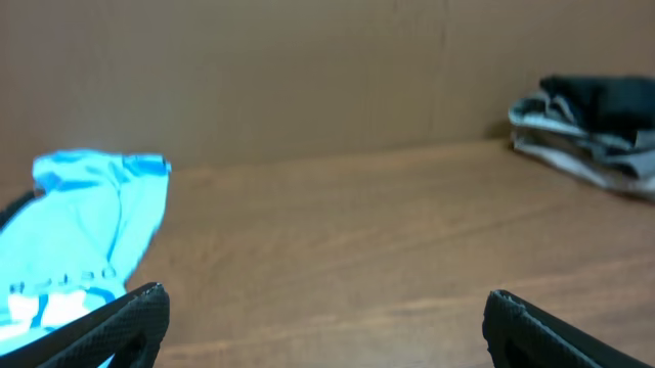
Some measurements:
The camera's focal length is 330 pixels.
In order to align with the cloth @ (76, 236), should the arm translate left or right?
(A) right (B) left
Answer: (B)
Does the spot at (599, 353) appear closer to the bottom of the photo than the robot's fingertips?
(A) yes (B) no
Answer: (A)
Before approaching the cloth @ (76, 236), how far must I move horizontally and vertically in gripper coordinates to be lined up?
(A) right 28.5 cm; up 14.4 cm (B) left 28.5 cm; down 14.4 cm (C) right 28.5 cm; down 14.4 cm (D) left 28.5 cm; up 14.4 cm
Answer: (B)
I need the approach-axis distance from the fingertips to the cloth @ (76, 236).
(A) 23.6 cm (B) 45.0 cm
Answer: (A)
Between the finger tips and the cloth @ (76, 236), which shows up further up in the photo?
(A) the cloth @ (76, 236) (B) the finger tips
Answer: (A)
